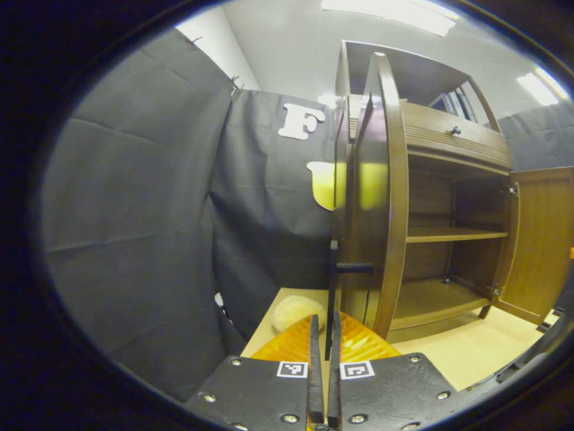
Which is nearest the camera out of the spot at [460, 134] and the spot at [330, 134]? spot at [460, 134]
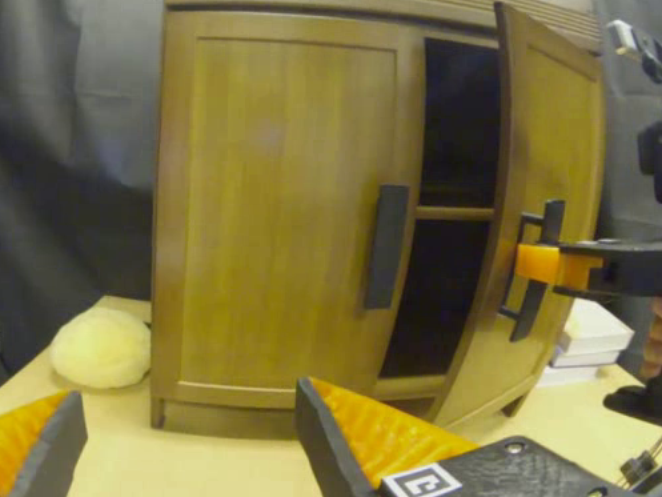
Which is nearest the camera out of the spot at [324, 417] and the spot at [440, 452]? spot at [440, 452]
